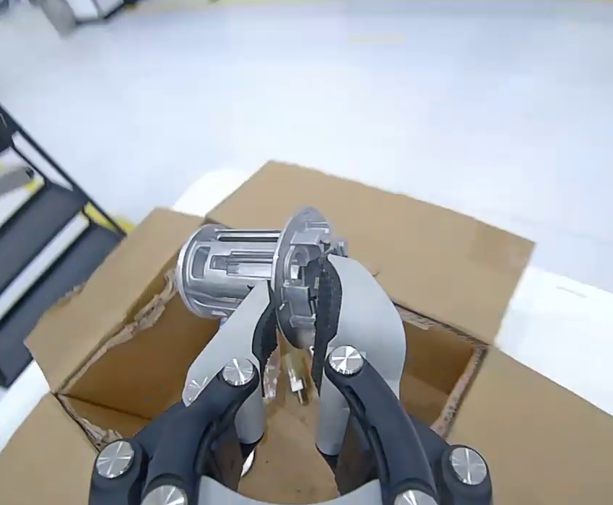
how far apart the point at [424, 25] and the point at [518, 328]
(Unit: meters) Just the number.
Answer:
2.30
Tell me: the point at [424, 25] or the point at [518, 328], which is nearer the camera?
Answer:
point at [518, 328]
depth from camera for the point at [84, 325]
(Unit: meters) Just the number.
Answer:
0.34
